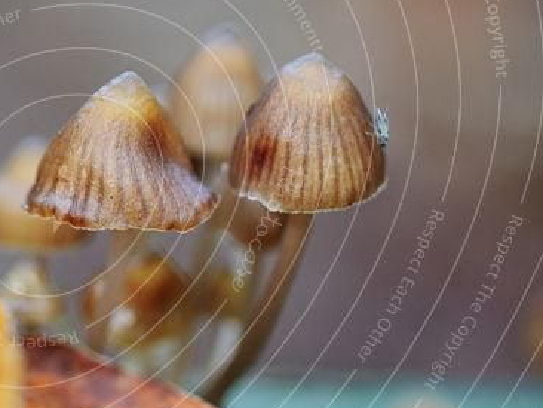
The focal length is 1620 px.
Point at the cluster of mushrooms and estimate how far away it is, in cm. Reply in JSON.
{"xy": [180, 196], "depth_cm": 17.1}
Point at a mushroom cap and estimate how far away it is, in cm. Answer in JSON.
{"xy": [120, 166], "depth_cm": 16.8}
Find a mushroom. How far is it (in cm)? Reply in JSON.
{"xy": [298, 175], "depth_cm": 16.9}
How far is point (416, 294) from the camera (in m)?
0.209
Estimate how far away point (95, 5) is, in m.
0.205
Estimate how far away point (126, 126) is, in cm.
16.8
